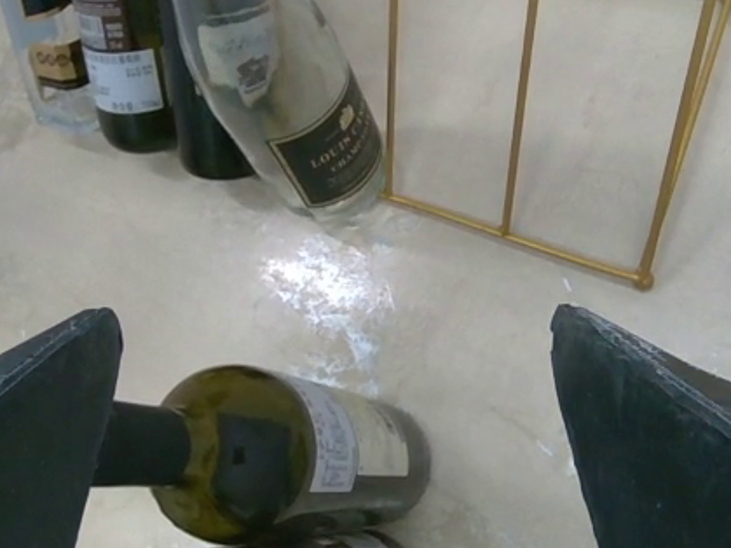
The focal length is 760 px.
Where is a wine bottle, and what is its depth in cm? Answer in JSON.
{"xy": [274, 459], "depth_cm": 29.8}
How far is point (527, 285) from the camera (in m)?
0.48
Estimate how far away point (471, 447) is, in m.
0.46
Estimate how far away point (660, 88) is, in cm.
48.1
